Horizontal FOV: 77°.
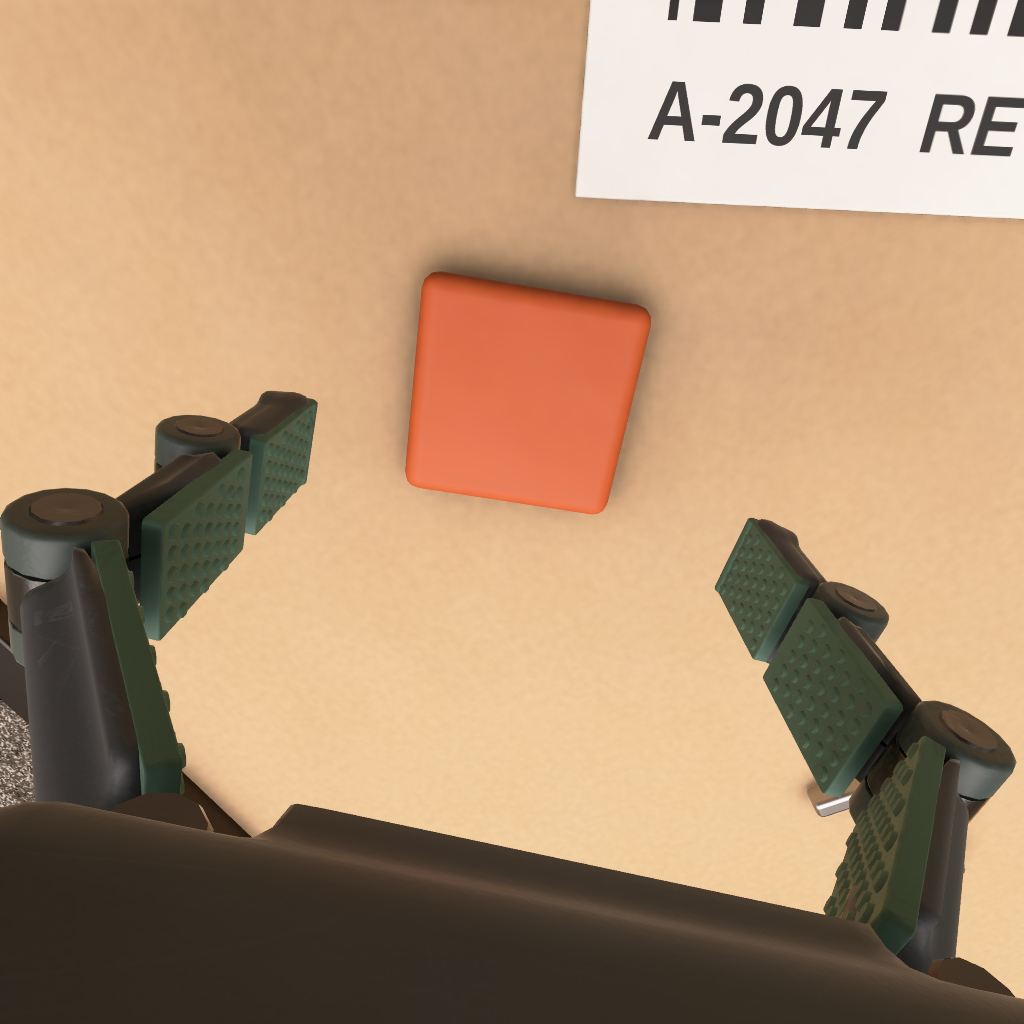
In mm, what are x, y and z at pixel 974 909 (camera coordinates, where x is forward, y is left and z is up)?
(371, -269, -231)

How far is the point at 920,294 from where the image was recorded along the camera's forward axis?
0.746 ft

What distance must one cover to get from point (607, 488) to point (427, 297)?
0.097m

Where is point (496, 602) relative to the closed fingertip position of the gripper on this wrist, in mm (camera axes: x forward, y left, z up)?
(118, 11, -41)

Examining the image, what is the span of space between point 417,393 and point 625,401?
0.076 m

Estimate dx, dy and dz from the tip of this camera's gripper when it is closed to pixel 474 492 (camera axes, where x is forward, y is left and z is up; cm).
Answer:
(8.1, 1.9, 0.7)

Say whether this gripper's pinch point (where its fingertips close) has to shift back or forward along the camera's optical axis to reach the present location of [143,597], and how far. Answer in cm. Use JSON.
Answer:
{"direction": "back", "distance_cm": 6.4}

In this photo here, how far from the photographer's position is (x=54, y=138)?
21.4 cm

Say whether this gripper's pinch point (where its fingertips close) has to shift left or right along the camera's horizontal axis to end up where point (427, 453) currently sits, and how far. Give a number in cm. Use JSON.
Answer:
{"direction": "left", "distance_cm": 3.6}

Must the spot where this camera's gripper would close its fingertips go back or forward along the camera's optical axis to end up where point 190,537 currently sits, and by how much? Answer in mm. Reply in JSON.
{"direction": "back", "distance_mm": 59}

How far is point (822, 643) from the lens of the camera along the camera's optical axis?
0.133m

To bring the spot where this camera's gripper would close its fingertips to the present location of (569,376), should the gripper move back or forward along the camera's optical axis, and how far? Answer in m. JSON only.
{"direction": "forward", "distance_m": 0.059}

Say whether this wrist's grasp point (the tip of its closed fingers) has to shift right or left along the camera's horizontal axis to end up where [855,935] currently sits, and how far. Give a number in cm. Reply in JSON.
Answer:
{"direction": "right", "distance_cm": 2.5}

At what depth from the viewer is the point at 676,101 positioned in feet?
0.665

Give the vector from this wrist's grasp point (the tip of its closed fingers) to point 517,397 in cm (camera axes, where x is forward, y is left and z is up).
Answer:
(6.3, 0.2, 4.2)

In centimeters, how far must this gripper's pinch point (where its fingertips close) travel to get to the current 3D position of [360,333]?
11.3

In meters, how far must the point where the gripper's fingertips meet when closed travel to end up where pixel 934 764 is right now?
0.102

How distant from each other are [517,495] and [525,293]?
75mm

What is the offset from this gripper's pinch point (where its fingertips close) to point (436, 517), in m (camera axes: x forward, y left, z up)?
(0.101, 0.036, -0.003)

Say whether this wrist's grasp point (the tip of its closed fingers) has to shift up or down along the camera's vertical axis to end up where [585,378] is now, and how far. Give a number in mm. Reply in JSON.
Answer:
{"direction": "up", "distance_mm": 48}
